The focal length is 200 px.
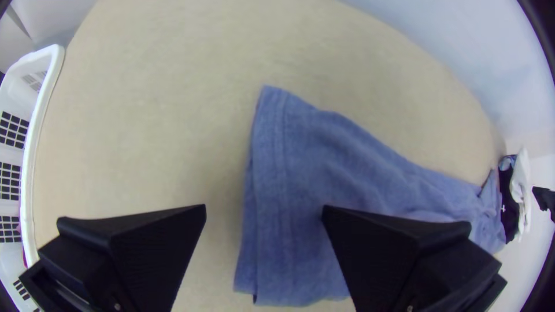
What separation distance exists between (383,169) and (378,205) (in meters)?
0.03

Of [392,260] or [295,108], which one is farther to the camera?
[295,108]

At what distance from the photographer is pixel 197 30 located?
158 millimetres

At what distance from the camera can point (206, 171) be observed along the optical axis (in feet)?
0.48

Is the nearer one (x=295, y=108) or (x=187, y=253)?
(x=187, y=253)

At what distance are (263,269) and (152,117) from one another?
0.14 meters

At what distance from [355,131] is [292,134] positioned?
0.182 ft

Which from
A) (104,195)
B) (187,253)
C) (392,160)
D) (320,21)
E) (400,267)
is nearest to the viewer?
(400,267)

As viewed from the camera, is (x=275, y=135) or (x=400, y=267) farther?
(x=275, y=135)

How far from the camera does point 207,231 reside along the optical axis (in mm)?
140

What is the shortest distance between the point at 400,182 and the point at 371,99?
8.8 cm

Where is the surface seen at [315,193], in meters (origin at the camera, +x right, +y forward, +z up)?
(0.036, 0.131, -0.023)

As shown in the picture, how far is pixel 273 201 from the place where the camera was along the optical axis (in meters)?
0.12

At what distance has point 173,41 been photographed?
0.501 ft

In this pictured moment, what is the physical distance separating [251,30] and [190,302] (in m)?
0.25

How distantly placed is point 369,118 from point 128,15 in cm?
29.6

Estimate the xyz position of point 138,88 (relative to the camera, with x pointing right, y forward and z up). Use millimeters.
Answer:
(-111, 143, 64)

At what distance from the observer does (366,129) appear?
0.17 metres

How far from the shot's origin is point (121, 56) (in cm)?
14.3

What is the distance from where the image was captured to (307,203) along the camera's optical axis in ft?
0.42

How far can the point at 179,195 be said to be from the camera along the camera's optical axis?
0.459 feet

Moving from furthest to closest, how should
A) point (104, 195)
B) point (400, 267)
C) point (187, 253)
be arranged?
point (104, 195) > point (187, 253) > point (400, 267)

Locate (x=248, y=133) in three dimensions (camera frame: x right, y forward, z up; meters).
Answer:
(-0.012, 0.153, 0.021)
